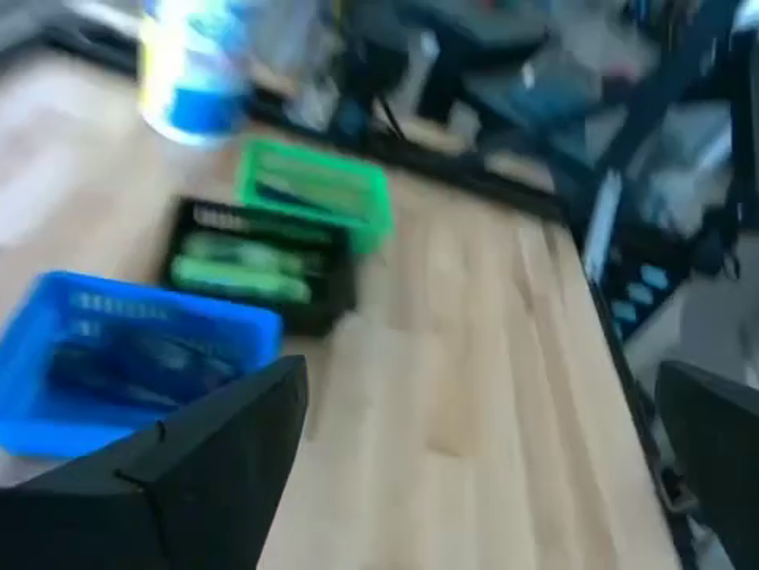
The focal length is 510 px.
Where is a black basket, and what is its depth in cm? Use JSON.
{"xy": [312, 317], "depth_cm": 43.6}
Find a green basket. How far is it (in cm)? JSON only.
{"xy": [336, 184], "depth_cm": 60.8}
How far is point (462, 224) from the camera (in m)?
0.72
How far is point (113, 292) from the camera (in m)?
0.35
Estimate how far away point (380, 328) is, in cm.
51.5
